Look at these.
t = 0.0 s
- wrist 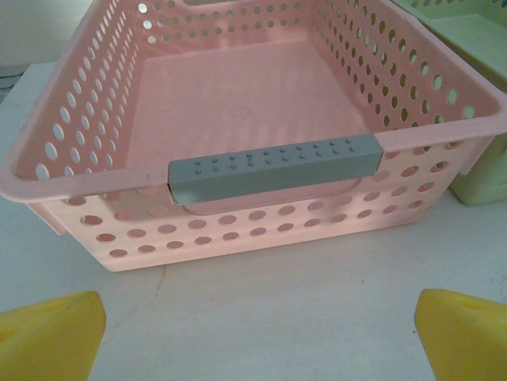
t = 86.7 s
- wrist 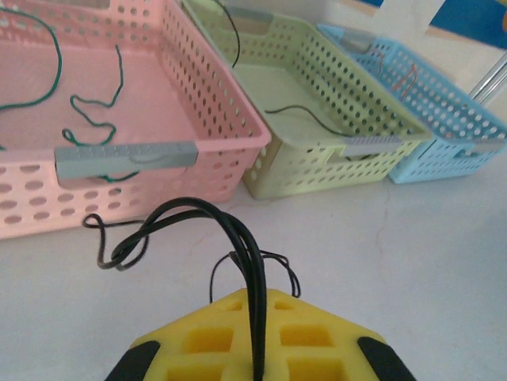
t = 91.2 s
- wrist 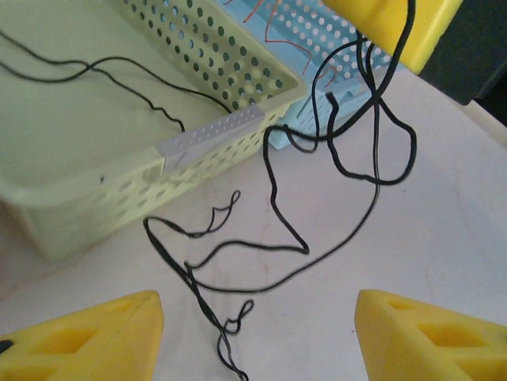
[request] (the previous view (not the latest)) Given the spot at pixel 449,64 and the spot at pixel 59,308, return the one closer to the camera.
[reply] the spot at pixel 59,308
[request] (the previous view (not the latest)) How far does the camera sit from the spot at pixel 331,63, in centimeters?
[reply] approximately 45.1 cm
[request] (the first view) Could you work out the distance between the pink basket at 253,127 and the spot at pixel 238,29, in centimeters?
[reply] approximately 13.7 cm
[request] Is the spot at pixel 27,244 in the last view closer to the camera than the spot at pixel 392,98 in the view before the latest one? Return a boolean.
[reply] true
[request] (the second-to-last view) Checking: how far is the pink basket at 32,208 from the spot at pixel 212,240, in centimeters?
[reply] approximately 12.6 cm
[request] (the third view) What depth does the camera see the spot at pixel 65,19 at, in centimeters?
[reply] approximately 30.7 cm
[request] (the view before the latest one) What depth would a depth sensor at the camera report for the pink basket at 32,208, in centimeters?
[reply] approximately 19.0 cm
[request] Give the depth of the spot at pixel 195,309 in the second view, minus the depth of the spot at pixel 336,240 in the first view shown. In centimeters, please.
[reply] 2.9 cm
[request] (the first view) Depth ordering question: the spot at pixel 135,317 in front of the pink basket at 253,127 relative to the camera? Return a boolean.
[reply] true
